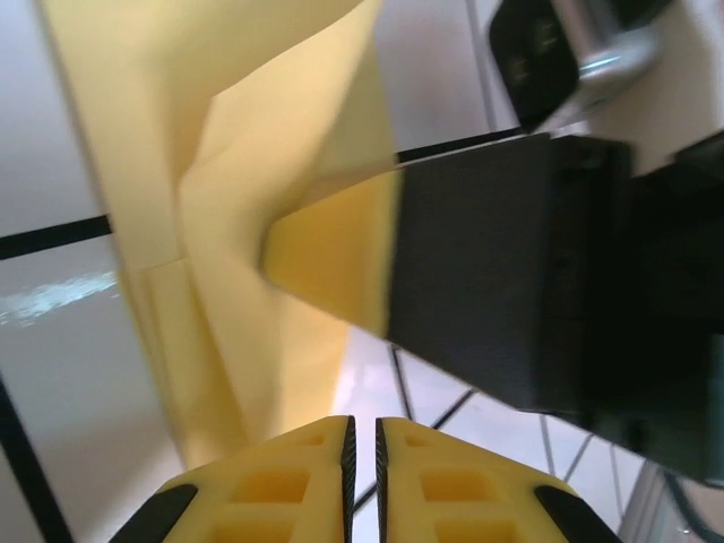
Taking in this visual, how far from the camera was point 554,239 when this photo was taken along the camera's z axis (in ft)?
0.300

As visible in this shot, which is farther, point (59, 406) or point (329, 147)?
point (329, 147)

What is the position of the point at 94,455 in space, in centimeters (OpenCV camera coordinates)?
(-5.3, 3.6, 8.8)

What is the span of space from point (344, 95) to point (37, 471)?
0.399ft

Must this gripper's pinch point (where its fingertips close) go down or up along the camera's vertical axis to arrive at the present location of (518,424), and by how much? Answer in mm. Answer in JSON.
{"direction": "down", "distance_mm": 40}

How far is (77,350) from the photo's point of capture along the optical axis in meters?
0.086

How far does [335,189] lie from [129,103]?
0.199 feet

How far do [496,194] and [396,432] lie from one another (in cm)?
5.1

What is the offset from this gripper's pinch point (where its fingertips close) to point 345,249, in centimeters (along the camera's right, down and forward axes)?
(-0.4, -3.9, 0.2)

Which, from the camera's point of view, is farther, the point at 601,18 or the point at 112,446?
the point at 601,18

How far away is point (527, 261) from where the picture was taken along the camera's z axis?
89 millimetres

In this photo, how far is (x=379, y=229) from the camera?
9.1cm

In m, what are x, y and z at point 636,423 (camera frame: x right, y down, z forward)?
(0.051, 0.028, 0.082)

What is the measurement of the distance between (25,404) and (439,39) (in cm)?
18.0

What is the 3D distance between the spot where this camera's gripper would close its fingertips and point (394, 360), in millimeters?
61

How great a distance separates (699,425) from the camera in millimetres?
70

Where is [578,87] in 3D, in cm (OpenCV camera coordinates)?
(5.9, -5.0, 11.9)

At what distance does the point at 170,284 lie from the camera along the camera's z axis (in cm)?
10.0

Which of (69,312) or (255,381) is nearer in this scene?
(69,312)

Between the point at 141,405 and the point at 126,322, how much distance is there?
0.018 meters

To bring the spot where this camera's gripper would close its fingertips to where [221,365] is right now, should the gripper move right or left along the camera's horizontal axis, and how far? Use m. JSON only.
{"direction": "left", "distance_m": 0.035}

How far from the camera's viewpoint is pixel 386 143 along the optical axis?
0.505ft

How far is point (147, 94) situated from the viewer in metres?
0.097

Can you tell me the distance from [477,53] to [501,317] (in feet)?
0.521

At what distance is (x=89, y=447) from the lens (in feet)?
0.287
